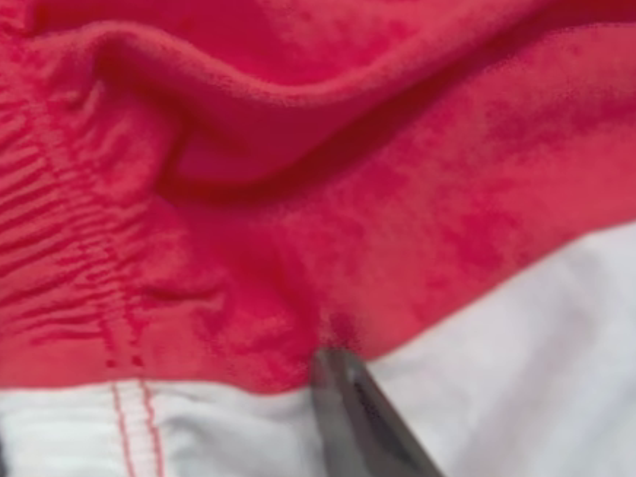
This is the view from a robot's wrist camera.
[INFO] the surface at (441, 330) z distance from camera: 0.107 metres
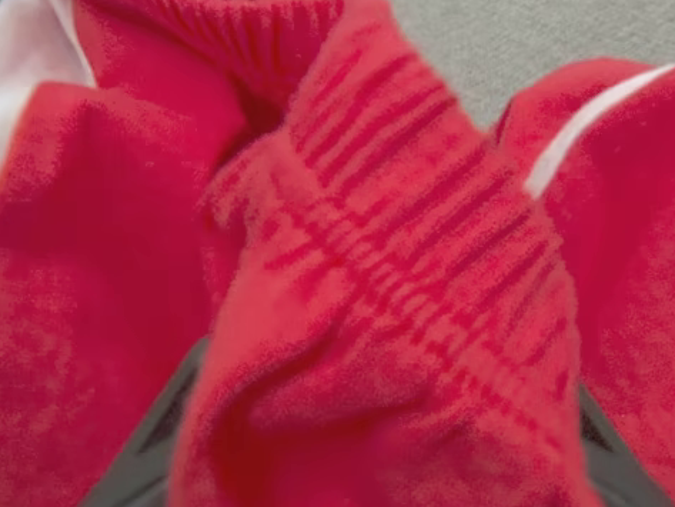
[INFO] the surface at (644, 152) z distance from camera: 0.112 metres
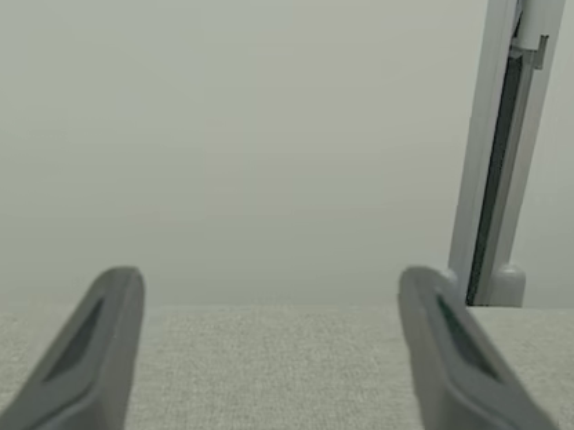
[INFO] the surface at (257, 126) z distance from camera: 0.717 metres
